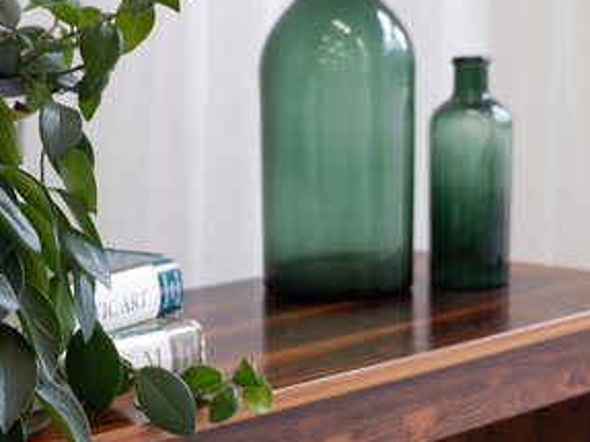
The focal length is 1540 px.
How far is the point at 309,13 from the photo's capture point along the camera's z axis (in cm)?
184

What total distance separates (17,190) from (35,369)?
156 mm

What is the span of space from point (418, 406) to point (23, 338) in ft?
1.87

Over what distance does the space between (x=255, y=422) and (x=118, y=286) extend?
0.18 metres

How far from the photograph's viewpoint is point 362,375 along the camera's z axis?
1.51 meters

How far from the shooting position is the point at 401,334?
1673 millimetres

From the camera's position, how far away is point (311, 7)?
1840 mm

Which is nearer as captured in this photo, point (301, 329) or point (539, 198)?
point (301, 329)

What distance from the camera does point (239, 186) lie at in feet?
7.45

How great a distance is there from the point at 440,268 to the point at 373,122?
221 millimetres

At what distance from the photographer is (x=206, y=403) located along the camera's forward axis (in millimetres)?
1365

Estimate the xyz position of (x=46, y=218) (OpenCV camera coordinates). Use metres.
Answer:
(-0.20, 0.00, 1.23)

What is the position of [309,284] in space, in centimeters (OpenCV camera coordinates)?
(2, 8, 186)

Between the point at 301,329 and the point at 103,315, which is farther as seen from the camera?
the point at 301,329

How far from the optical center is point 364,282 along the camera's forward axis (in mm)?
1858

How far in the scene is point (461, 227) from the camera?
192cm

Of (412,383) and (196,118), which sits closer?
(412,383)

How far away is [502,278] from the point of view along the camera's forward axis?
195 centimetres

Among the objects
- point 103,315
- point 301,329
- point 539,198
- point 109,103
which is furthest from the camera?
point 539,198

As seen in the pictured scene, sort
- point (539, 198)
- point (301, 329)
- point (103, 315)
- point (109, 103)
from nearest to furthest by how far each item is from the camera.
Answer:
point (103, 315) → point (301, 329) → point (109, 103) → point (539, 198)

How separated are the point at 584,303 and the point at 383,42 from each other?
0.39 meters

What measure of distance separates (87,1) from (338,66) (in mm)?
390

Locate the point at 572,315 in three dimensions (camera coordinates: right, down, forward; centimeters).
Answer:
(32, 11, 178)
